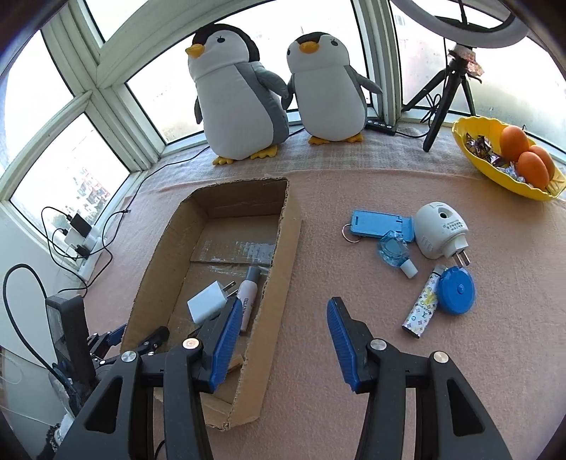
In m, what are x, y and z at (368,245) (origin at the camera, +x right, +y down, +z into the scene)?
(0.096, -0.001, 0.237)

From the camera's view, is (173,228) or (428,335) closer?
(428,335)

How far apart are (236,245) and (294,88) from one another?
28.4cm

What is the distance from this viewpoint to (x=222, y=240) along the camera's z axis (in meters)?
0.30

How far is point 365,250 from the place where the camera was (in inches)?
9.22

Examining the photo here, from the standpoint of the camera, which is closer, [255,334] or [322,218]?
[255,334]

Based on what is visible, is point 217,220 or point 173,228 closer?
point 173,228

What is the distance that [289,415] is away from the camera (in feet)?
0.53

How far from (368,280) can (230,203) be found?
0.692 ft

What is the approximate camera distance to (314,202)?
0.965 feet

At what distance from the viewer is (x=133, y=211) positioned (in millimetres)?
468

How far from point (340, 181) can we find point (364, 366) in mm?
279

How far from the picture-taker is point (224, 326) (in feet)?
0.29

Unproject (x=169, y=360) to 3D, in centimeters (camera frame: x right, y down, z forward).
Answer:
(-4.1, 4.2, 6.3)

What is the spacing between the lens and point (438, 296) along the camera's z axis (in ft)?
0.55

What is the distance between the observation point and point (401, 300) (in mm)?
192

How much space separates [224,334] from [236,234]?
0.728 ft
